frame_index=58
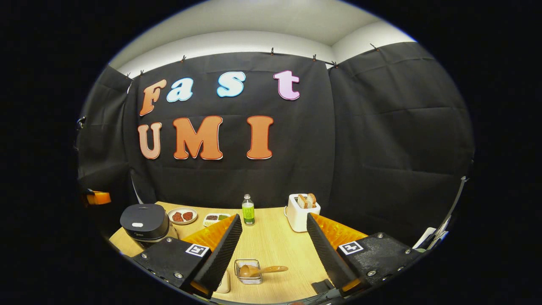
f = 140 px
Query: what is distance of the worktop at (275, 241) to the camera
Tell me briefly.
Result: Roughly 48.8cm.
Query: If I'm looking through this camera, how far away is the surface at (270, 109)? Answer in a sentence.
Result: That's 85.6cm.
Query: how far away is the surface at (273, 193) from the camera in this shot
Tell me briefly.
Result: Roughly 91.7cm from the viewpoint.
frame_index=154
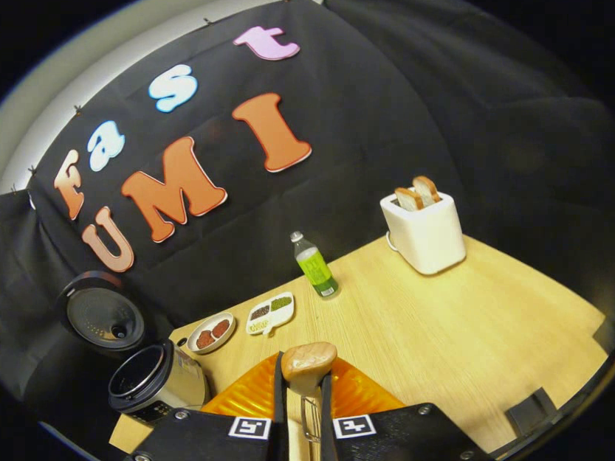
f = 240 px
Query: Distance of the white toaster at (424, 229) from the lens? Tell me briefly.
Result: 41.7cm from the camera.
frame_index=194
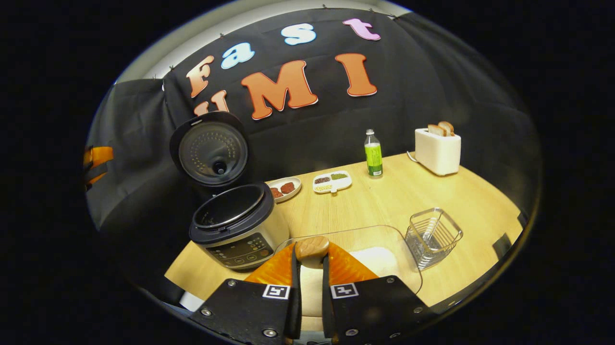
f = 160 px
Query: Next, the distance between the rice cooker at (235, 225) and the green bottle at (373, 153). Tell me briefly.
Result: ~50.7cm
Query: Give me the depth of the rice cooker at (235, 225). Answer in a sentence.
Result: It's 25.1cm away.
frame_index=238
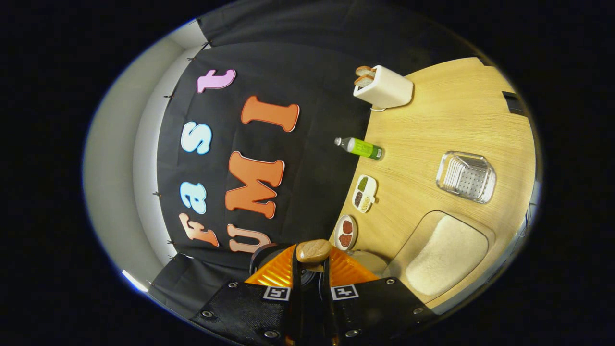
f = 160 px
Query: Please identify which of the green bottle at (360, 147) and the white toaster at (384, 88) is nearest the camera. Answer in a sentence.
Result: The white toaster is closer to the camera.
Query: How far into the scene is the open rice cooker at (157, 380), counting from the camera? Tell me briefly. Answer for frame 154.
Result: Approximately 26.1cm.
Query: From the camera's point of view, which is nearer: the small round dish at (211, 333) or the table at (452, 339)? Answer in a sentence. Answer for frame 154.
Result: The table sits closer.
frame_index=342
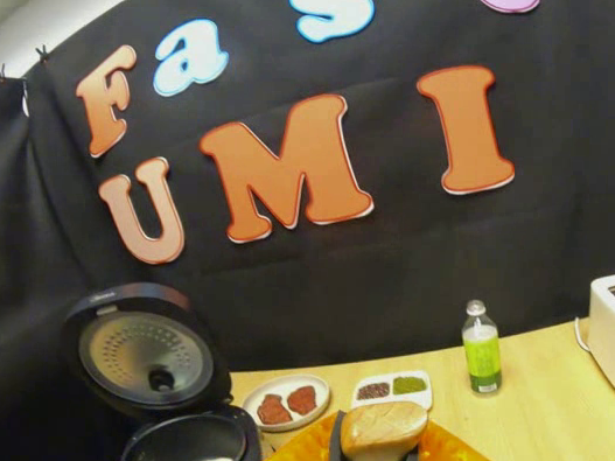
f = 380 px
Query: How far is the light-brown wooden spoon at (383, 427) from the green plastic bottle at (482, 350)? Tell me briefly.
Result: ~52.9cm
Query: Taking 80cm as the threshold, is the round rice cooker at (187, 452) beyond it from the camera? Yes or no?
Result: no
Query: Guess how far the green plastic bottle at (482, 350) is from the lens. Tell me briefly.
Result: About 53.8cm from the camera.
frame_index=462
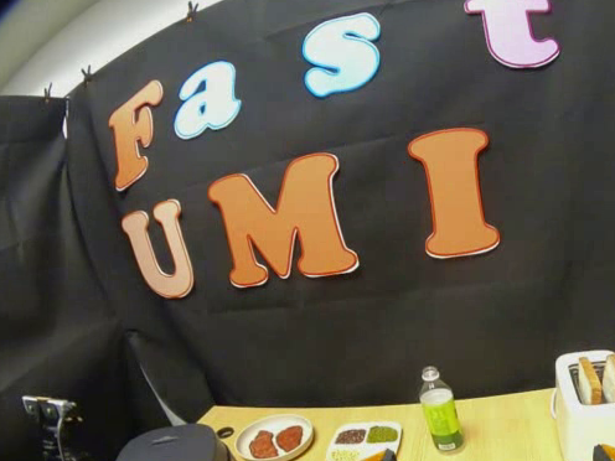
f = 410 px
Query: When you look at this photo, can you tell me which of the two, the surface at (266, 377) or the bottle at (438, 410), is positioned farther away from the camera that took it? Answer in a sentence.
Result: The surface at (266, 377) lies farther out.
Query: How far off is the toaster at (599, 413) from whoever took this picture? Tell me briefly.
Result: Around 37.3cm.
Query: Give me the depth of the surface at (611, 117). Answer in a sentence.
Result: The depth is 62.9cm.
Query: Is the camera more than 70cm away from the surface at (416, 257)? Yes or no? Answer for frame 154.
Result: no
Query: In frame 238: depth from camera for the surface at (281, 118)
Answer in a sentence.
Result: The surface at (281, 118) sits about 73.2cm away.
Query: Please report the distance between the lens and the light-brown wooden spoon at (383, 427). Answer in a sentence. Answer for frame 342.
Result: The camera is 10.5cm from the light-brown wooden spoon at (383, 427).
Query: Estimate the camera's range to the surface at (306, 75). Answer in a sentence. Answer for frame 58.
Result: I'd estimate 87.5cm.
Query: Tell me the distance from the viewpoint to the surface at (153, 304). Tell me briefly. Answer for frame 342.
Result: 43.4cm from the camera.
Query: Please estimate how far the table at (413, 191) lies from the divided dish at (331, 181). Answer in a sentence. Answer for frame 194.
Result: I get 33.0cm.
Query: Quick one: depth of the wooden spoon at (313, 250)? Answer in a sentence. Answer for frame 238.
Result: The depth is 11.1cm.
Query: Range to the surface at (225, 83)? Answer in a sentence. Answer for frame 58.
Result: The camera is 78.1cm from the surface at (225, 83).
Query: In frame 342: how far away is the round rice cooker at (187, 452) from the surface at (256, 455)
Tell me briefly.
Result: Estimated: 18.8cm.
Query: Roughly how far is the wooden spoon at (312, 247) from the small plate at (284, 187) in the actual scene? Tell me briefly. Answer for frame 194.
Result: About 58.8cm, straight-line.
